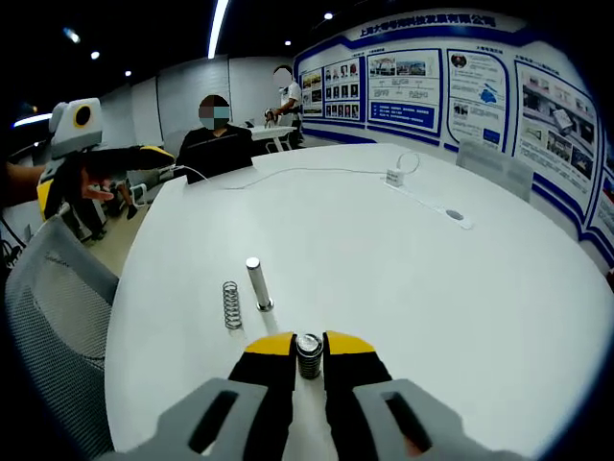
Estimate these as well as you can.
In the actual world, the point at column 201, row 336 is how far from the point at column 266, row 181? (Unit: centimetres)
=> 41.1
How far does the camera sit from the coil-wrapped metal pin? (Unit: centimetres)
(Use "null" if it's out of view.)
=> 10.2
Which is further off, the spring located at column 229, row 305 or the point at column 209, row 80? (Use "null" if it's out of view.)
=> point at column 209, row 80
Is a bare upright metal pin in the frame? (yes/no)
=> Yes.
